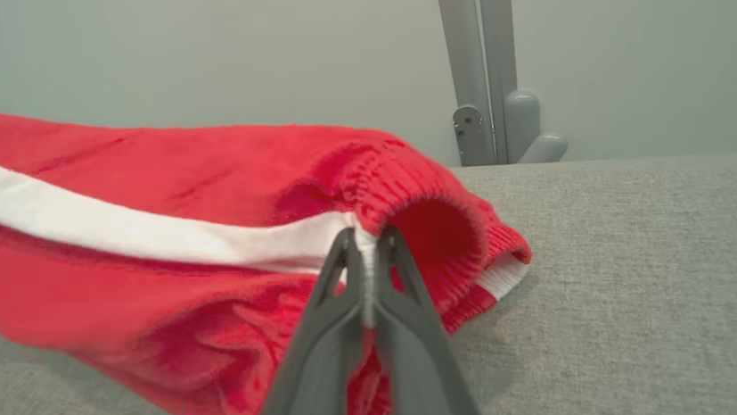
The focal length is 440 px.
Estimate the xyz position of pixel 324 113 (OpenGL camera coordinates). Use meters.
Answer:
(-0.060, 0.128, -0.599)

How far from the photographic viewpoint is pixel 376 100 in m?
0.57

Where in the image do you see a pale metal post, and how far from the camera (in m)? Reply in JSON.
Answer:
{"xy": [497, 20], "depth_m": 0.474}

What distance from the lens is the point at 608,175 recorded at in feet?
0.80

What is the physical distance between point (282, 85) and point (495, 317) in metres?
0.48

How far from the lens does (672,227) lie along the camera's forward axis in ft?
0.68

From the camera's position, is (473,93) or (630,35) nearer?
(630,35)

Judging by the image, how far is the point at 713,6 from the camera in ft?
1.36

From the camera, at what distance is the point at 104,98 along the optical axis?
0.68 m

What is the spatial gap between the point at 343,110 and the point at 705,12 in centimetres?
39.9

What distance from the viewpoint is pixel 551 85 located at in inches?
20.03

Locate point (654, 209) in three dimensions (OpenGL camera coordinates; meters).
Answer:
(0.140, -0.001, -0.218)

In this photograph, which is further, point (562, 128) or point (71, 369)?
point (562, 128)

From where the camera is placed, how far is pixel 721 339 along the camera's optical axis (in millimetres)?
159

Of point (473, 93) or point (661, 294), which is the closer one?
point (661, 294)

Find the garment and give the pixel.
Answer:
[139, 243]

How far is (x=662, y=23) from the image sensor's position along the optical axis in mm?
435

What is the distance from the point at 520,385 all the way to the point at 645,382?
42 millimetres

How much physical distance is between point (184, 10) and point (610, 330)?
57.9 cm
